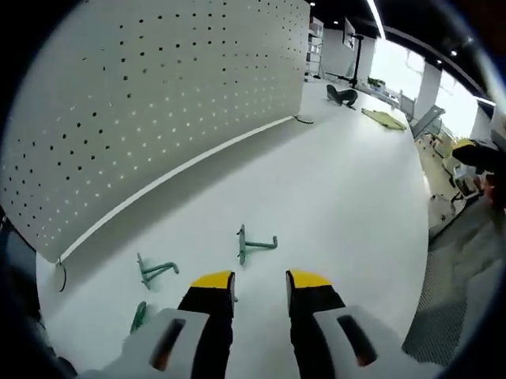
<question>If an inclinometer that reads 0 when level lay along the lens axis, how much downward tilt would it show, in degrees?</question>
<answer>46</answer>
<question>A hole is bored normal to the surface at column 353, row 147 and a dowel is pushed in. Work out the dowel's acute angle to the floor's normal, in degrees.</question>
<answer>0</answer>
